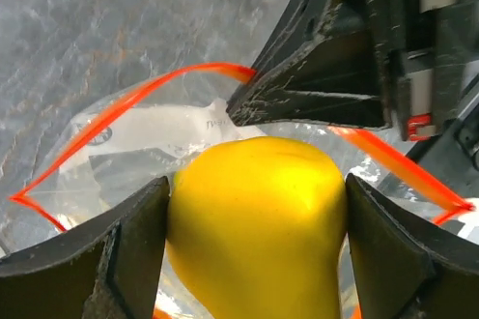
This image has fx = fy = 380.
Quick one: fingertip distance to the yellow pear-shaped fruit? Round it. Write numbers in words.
three centimetres

